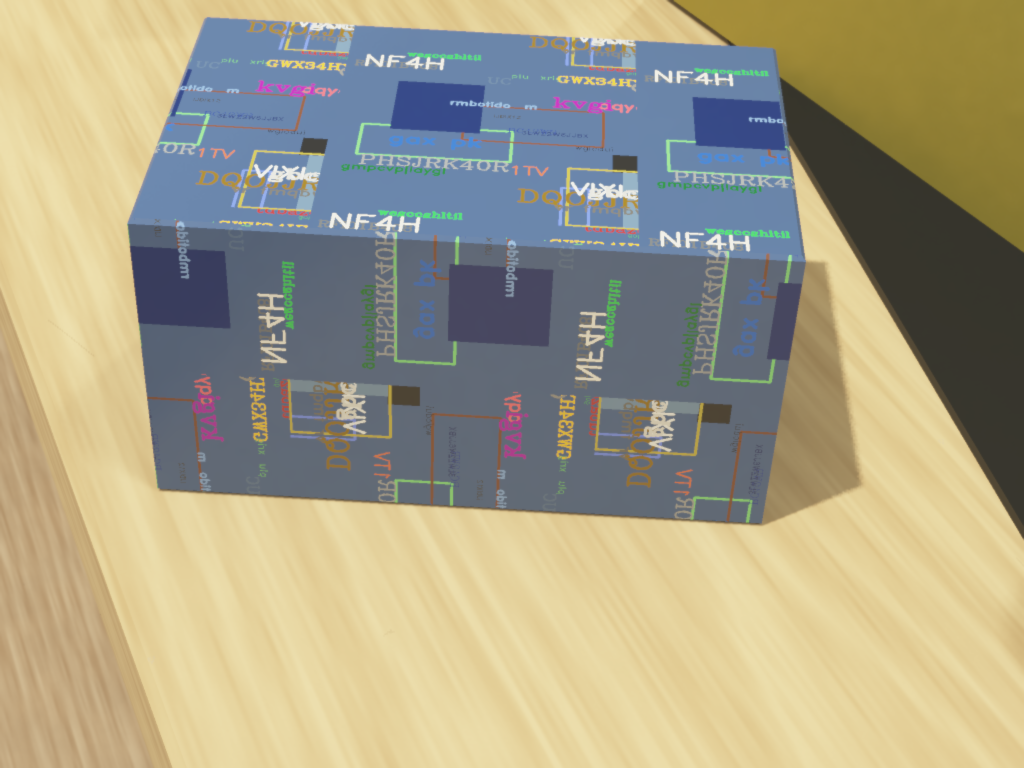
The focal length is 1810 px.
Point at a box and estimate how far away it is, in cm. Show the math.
Pixel: (469, 270)
Endpoints: (130, 249), (801, 287)
Apparent size = √((801 − 130)² + (287 − 249)²) = 672 px
True size ≈ 12.1 cm
Distance = focal length × true size ÷ apparent size = 1810 × 12.1 ÷ 672 = 32.6 cm
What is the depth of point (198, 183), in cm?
33.4
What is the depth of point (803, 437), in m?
0.385
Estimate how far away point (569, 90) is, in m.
0.366
